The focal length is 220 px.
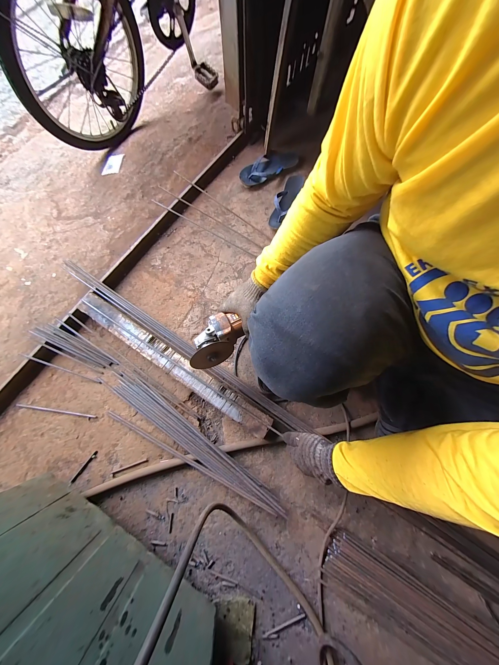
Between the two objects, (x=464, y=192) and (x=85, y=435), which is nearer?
(x=464, y=192)

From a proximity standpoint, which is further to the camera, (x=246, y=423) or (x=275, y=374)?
(x=246, y=423)

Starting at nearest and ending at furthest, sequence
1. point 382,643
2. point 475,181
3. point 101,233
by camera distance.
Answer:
point 475,181, point 382,643, point 101,233

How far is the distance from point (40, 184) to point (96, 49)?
0.576 metres

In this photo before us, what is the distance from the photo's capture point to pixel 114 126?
918 millimetres

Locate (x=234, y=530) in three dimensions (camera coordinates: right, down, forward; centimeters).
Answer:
(-3.6, 48.5, 53.0)

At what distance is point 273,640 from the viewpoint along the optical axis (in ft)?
1.562

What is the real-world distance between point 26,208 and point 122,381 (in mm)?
893

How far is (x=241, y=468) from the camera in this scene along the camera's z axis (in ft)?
1.757

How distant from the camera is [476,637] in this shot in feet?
1.504

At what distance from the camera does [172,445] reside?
1.875ft

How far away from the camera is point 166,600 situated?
0.269 meters

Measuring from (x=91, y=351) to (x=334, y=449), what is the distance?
2.209 feet

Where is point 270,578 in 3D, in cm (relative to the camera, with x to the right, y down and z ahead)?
(5.0, 57.6, 50.8)

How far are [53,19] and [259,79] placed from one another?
602mm

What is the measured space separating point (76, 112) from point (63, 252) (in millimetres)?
973

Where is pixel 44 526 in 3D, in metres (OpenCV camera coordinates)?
(-0.373, 0.354, 0.395)

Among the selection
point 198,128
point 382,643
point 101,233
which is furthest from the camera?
point 198,128

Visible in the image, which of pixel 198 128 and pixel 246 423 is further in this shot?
pixel 198 128

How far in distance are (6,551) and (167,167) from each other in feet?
3.558

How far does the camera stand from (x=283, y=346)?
0.199 meters

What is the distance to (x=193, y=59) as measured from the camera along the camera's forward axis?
2.955ft

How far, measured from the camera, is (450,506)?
0.776 ft
